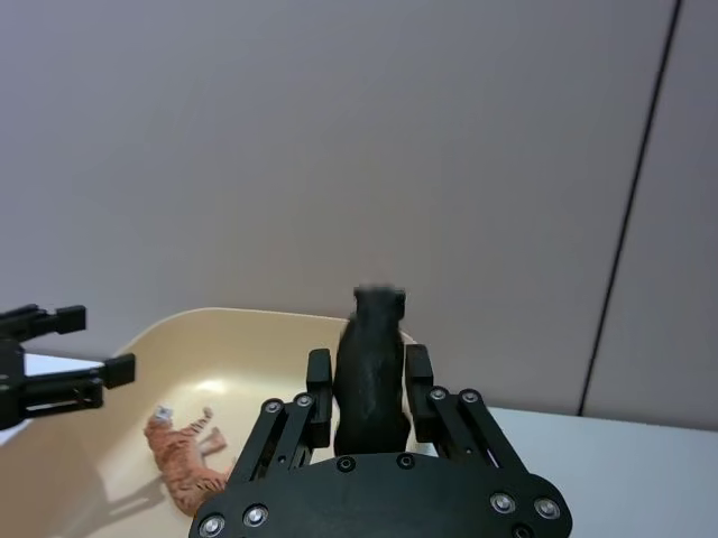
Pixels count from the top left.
Q1. What's the difference between how far pixel 222,224 is and how far pixel 316,130 is from the camera, in cm?
A1. 5.0cm.

Q2. What's the difference between how far pixel 194,89 is and how far the black animal toy near 370,337 is from the camera, in cm?
A2. 17.4cm.

Q3. What's the difference between how far pixel 652,371 is and how far pixel 620,136 is from the camera, in cm?
A3. 7.9cm.

Q4. What's the difference between how far pixel 324,316 is and how far the dark vertical strip near 627,213 is from the camera, in cm?
A4. 8.6cm.

Q5. Give the depth of pixel 255,247 relative to the camera. [cm]
A5. 39.2cm.

Q6. Find the distance between the black animal toy near 370,337 and the dark vertical strip near 627,213. [cm]
A6. 26.6cm.

